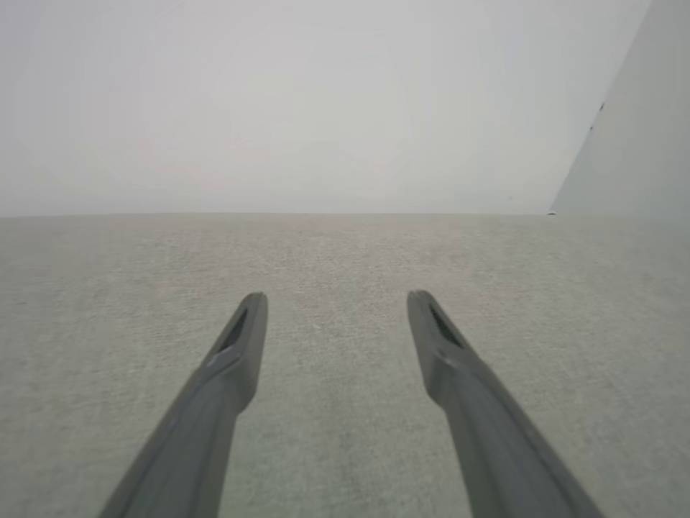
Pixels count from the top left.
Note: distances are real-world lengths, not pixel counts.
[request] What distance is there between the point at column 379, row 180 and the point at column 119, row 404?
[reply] 0.477 metres
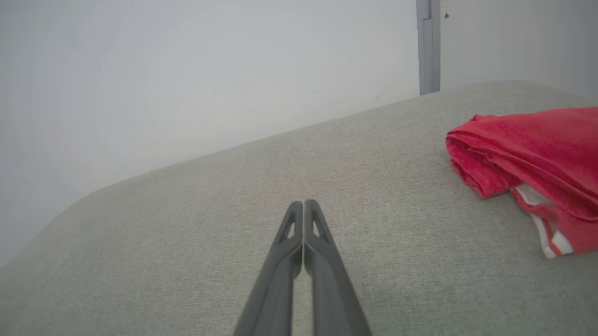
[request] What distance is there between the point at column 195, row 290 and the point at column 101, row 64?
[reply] 0.666 metres
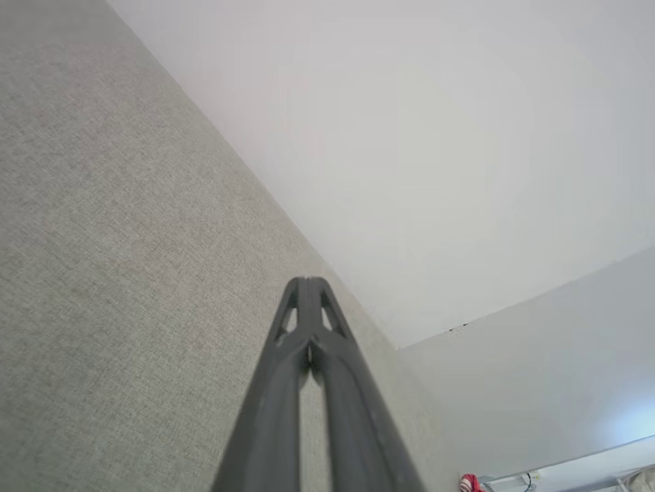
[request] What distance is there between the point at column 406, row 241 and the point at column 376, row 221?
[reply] 0.085 metres
